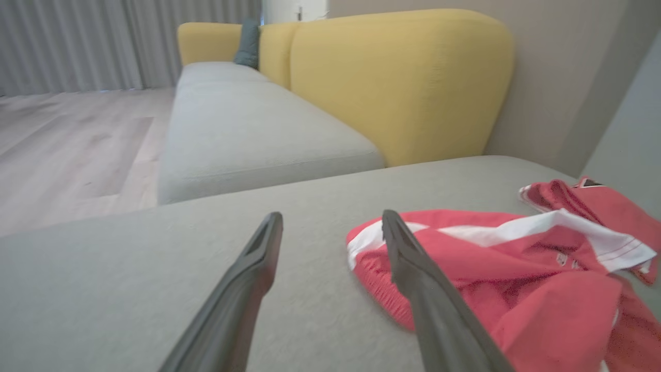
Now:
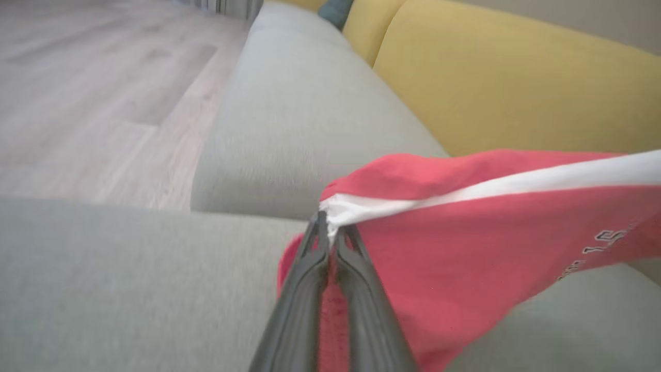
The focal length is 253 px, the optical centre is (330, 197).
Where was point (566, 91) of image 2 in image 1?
[401, 54]
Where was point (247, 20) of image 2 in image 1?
[173, 87]
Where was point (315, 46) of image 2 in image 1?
[233, 87]
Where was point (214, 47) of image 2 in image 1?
[149, 118]
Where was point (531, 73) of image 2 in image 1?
[380, 51]
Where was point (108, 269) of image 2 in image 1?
[109, 228]
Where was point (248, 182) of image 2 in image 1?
[195, 184]
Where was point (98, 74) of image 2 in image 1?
[49, 170]
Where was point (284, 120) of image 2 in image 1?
[213, 139]
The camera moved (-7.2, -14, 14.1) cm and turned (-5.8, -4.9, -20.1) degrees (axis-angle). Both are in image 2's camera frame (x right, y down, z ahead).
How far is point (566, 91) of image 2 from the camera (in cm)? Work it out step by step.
In image 1: (401, 54)
Lens distortion: too large to triangulate
Estimated depth ≈ 44.3 cm
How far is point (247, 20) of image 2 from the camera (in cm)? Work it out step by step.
In image 1: (173, 87)
Lens distortion: small
Corrected for the turn = (173, 87) rotated by (5.8, 4.9, 20.1) degrees = (244, 15)
Disparity in y = 15 - 20 = -5 px, too small to triangulate
Estimated depth ≈ 275.3 cm
